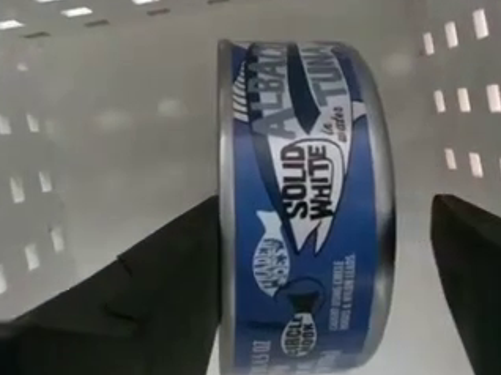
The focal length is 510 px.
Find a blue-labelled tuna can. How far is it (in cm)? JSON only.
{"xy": [306, 158], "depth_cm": 9.2}
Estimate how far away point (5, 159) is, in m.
0.145
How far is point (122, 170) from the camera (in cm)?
17.5
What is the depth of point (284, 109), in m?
0.097
